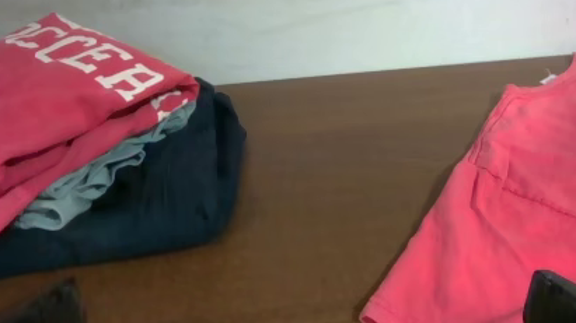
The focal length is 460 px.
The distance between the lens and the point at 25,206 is 30.6 centimetres.
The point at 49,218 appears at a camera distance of 32.8 centimetres.
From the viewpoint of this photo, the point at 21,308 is 8.0 centimetres away.
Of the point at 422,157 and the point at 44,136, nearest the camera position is the point at 44,136.
